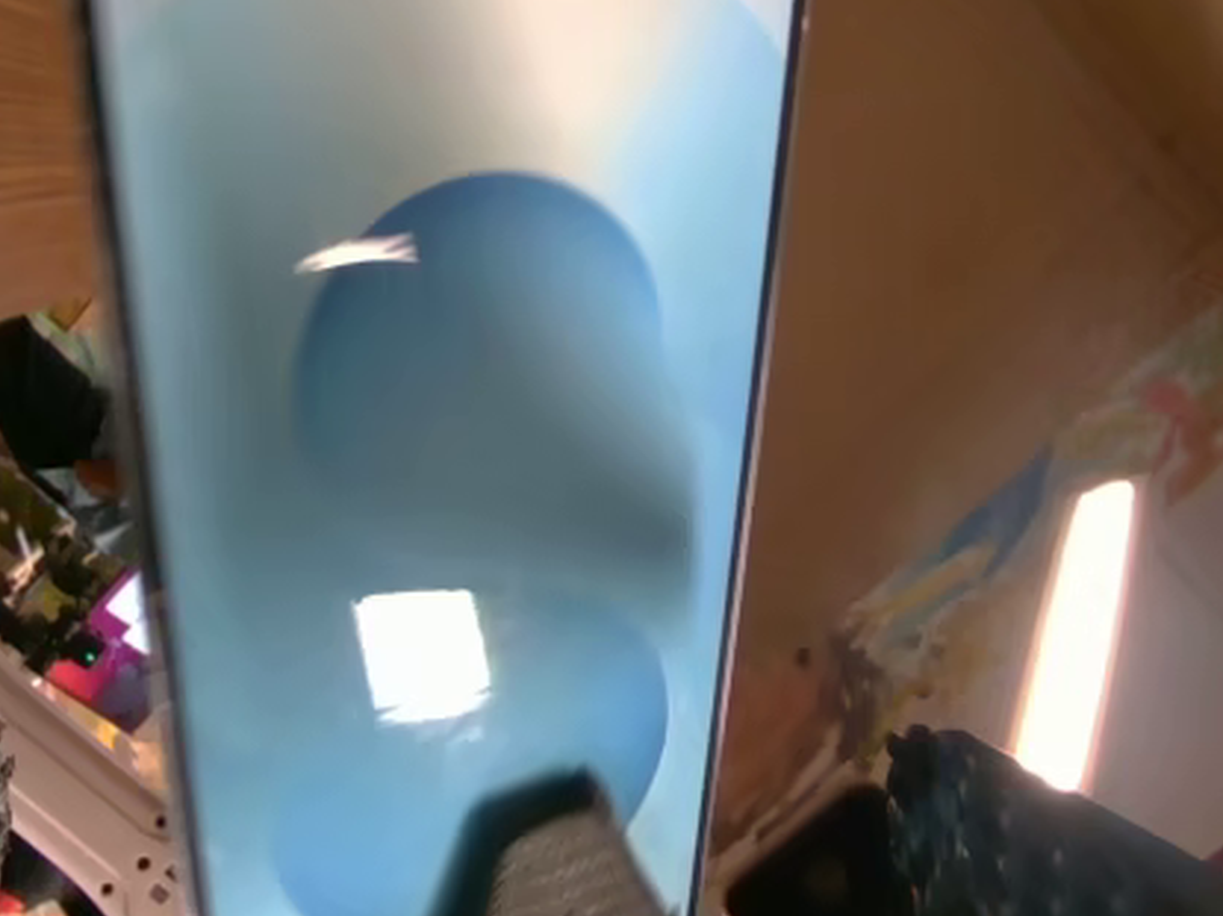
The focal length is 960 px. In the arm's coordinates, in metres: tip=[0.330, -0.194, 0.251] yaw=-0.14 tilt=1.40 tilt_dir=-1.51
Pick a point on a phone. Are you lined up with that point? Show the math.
Phone: at (443, 399)
Going straight down, the gripper lands at: (303, 638)
Gap right in the picture ≈ 0.026 m
Gap up in the picture ≈ -0.005 m, ignoring height (the point only appears above the landing spot because of the viewpoint)
Picture right, in the arm's axes = (cos(yaw), sin(yaw)) = (cos(-0.14), sin(-0.14)) = (0.990, -0.140)
Picture up, in the arm's axes = (-sin(yaw), cos(yaw)) = (0.140, 0.990)
Move = gap right × picture right + gap up × picture up = 0.026 × (0.990, -0.140) + (-0.005) × (0.140, 0.990) = (0.025, -0.009) m
New position = tip + move = (0.330, -0.194) + (0.025, -0.009) = (0.355, -0.203) m
Distance to move = √(0.025² + (-0.009)²) = 0.027 m
Lined up (within 0.02 m)? 0.027 ≥ 0.02, so no
